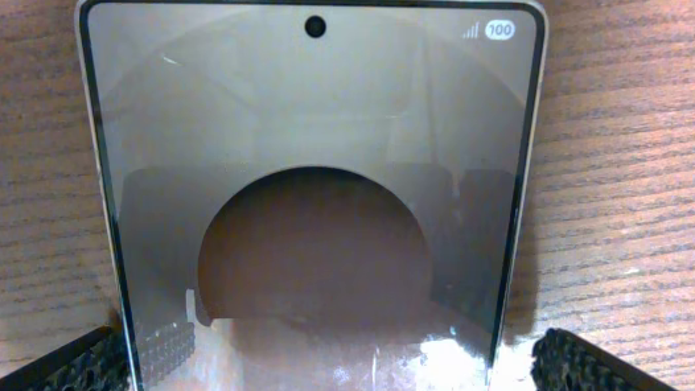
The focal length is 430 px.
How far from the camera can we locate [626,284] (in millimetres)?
102

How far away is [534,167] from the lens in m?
0.09

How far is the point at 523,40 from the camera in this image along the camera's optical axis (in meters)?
0.08

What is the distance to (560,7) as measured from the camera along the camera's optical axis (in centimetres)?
8.2

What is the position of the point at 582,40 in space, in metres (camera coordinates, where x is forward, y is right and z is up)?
(0.084, 0.045, 0.030)

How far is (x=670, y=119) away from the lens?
9.1cm

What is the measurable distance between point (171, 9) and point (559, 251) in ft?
0.31

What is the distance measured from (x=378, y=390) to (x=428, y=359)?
0.01 metres

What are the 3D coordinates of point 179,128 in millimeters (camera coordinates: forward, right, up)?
(81, -32, 13)

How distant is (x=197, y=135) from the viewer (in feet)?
0.27

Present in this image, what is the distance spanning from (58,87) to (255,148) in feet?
0.12

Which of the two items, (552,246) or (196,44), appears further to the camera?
(552,246)

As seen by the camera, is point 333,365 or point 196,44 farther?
point 333,365

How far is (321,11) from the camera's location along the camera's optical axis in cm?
7.7

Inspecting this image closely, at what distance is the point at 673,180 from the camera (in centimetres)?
9.5

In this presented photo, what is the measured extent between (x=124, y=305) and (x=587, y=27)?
11.0cm

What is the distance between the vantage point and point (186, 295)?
0.299 feet

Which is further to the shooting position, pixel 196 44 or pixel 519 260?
pixel 519 260

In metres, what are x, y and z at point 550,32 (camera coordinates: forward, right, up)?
(0.083, 0.039, 0.031)

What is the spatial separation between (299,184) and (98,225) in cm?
4.2

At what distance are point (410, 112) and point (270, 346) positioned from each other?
6.0cm
